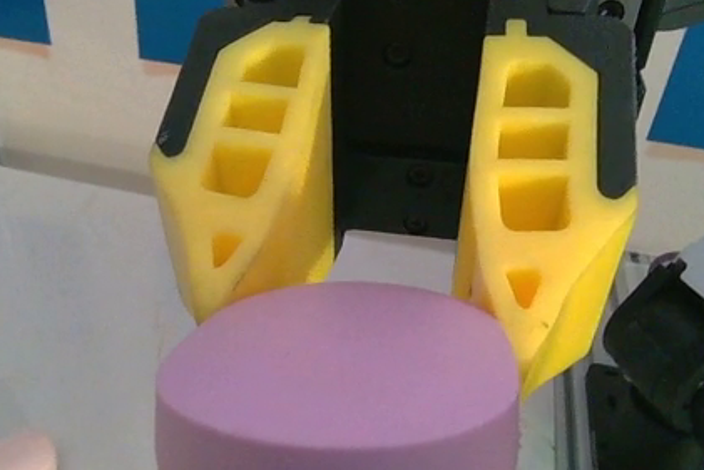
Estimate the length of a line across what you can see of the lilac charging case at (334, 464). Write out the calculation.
Actual size: about 4.0 cm
Edges: (158, 464), (515, 464)
Apparent size = 515 - 158 = 357 px
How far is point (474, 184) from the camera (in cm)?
10.1
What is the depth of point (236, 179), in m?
0.112
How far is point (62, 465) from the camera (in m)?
0.428
